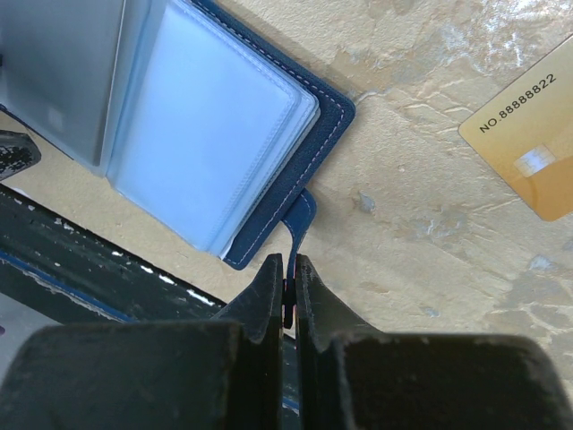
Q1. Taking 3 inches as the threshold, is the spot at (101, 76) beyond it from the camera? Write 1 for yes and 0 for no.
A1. 1

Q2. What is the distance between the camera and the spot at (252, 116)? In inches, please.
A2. Approximately 5.1 inches

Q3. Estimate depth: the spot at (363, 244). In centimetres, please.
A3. Approximately 16.4 centimetres

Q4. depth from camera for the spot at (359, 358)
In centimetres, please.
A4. Approximately 3.1 centimetres

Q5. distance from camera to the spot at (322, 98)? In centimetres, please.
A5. Approximately 12.2 centimetres

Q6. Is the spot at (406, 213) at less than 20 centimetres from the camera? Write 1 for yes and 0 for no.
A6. 1

